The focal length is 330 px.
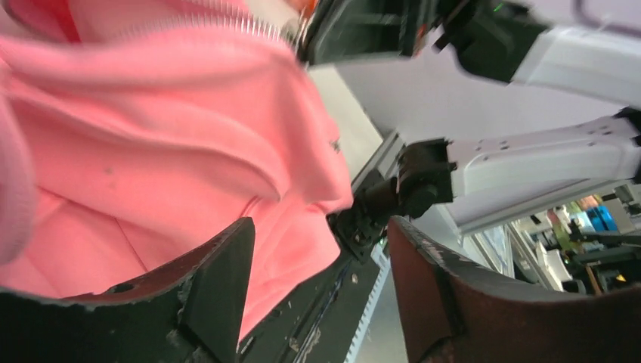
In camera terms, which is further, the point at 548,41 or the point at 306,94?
the point at 548,41

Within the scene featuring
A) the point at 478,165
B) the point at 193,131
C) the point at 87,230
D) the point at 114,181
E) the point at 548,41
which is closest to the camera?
the point at 193,131

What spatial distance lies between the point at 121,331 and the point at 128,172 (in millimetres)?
177

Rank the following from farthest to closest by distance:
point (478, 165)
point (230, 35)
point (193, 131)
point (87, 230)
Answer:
1. point (478, 165)
2. point (87, 230)
3. point (193, 131)
4. point (230, 35)

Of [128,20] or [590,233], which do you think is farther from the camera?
[590,233]

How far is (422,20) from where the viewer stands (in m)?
0.22

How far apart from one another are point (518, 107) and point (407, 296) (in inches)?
26.49

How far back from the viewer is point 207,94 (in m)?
0.17

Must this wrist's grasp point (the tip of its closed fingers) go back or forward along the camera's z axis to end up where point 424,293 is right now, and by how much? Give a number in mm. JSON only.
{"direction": "back", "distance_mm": 53}

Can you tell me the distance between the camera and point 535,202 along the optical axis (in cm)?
69.4

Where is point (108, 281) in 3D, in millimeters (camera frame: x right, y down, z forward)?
(-150, 69, 224)

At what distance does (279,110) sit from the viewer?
7.84 inches

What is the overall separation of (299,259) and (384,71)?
0.52m

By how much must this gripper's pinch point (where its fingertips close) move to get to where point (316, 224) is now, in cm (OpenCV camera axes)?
(-0.8, 2.6, 20.0)

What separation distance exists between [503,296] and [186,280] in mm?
70

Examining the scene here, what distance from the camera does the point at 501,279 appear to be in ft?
0.26

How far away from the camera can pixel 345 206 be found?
44.0 cm

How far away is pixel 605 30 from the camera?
0.30 metres

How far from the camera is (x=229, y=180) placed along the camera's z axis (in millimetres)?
232

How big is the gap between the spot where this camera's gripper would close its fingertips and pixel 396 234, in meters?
0.04

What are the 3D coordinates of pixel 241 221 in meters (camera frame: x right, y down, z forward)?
(-0.036, 0.016, 0.138)

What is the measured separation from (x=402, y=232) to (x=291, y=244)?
224 mm

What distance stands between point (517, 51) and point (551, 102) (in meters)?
0.43

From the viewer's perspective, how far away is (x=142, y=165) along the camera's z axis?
0.20m

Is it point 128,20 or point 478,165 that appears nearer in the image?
point 128,20

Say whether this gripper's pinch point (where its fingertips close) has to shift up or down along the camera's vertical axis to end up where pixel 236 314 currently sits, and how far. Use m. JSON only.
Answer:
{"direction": "down", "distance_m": 0.028}

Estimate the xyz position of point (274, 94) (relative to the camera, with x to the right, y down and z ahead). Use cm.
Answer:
(-3.0, -5.1, 19.0)
